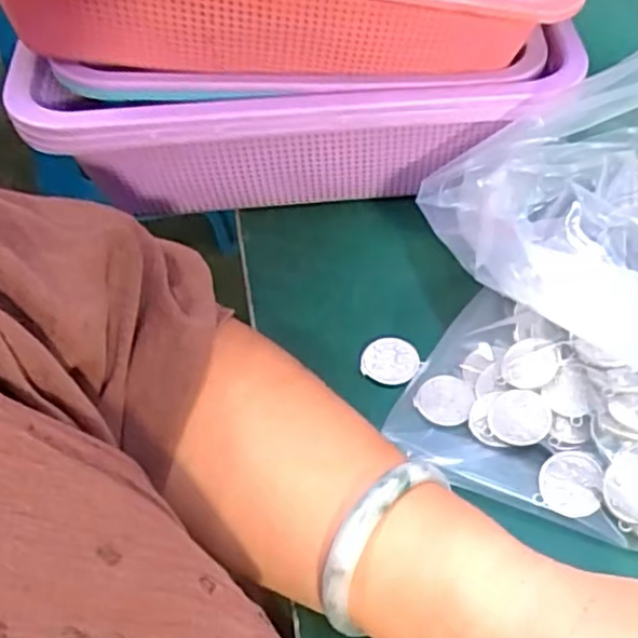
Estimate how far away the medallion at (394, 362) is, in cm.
36.0
